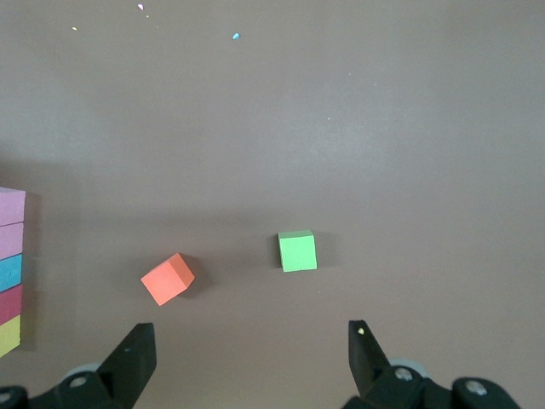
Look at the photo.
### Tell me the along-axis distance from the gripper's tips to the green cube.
39.6cm.

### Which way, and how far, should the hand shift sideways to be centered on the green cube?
Right by 5.5cm.

